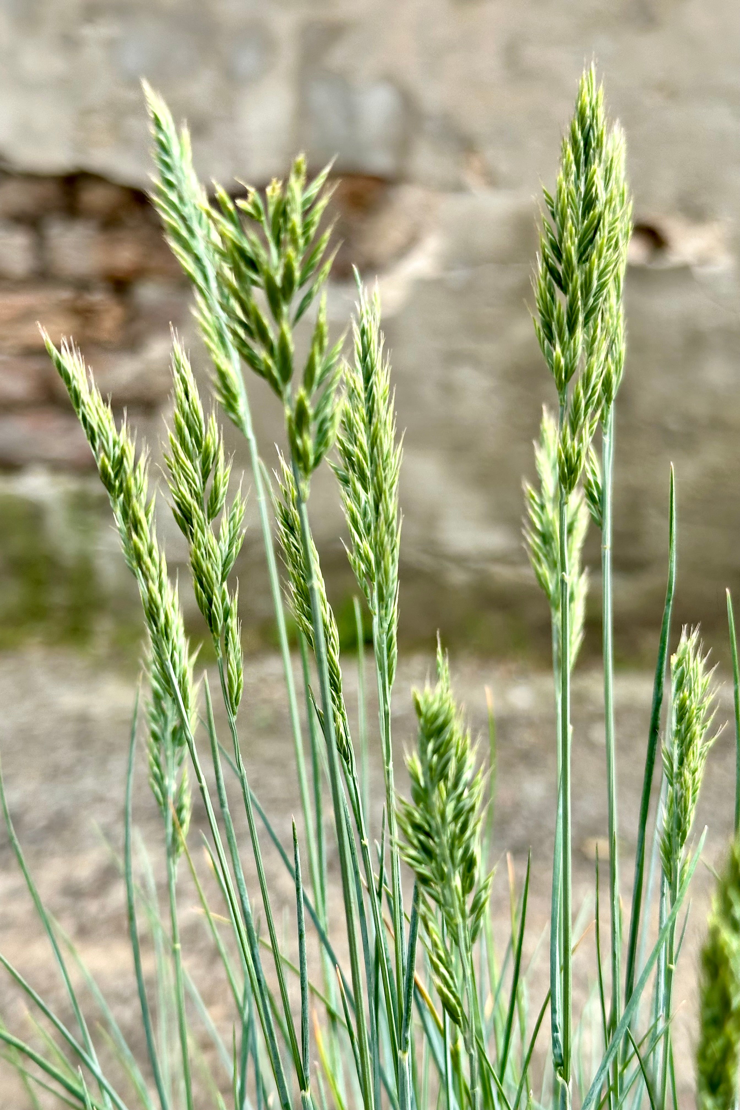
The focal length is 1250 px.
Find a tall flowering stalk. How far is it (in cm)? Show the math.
Position in the image: (581, 402)
Opposite edges: (566, 1101), (589, 76)
Apparent span = √((589 - 566)² + (1101 - 76)²) = 1025 px
Real span ≈ 23.1 cm
Distance from the camera = focal length · real span / apparent span = 1250 · 23.1 / 1025 = 28.2 cm
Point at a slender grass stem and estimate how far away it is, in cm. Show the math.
Position in the image: (607, 727)
Opposite edges: (612, 405), (618, 1099)
Apparent span = √((618 - 612)² + (1099 - 405)²) = 694 px
Real span ≈ 18.3 cm
Distance from the camera = focal length · real span / apparent span = 1250 · 18.3 / 694 = 33.0 cm
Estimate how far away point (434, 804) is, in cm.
24.4
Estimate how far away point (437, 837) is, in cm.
24.7
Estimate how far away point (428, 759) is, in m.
0.242
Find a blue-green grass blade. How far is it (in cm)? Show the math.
Position in the image: (651, 746)
Opposite edges: (625, 1003), (674, 475)
Apparent span = √((674 - 625)² + (1003 - 475)²) = 530 px
Real span ≈ 13.1 cm
Distance from the camera = focal length · real span / apparent span = 1250 · 13.1 / 530 = 30.9 cm
